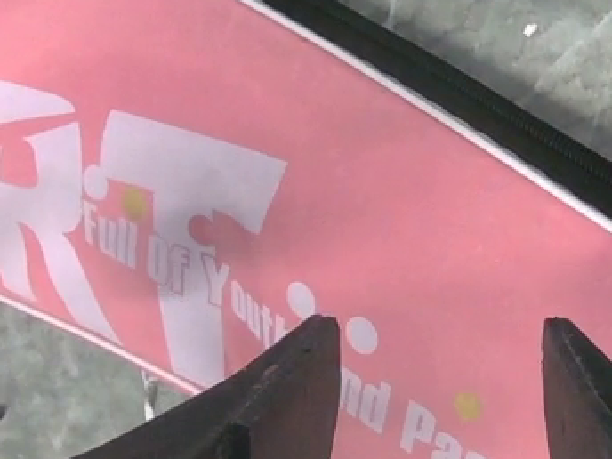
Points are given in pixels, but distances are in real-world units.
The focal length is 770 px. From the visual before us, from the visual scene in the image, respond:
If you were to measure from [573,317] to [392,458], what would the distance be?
7.7 centimetres

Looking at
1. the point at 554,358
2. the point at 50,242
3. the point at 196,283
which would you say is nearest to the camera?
the point at 554,358

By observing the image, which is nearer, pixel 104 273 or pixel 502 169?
pixel 502 169

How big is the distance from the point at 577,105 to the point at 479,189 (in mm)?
38

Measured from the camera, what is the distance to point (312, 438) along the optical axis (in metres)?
0.126

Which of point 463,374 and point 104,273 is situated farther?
point 104,273

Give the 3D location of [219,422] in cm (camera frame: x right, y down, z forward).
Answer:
(-1.0, 2.3, 9.5)

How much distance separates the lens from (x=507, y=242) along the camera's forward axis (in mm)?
202

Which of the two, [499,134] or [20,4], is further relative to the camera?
[20,4]

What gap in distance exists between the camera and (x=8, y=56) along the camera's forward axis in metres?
0.337

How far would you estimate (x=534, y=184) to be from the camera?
0.197m

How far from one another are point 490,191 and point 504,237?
0.52 inches

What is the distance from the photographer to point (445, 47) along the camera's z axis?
0.768 ft

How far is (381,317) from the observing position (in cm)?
22.8

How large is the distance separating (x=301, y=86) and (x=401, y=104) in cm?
3.8

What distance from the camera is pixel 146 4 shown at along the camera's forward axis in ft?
0.941

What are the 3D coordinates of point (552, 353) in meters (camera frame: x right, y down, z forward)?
(0.041, 0.021, 0.123)

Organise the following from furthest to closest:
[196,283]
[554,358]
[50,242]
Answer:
[50,242], [196,283], [554,358]

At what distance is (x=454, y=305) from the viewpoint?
0.698 feet

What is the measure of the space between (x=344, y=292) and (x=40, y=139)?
0.512 ft

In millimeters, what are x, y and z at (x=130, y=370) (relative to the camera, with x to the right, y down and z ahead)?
(-77, 65, 376)

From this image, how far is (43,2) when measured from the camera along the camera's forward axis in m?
0.320

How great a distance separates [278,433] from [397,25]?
170 mm
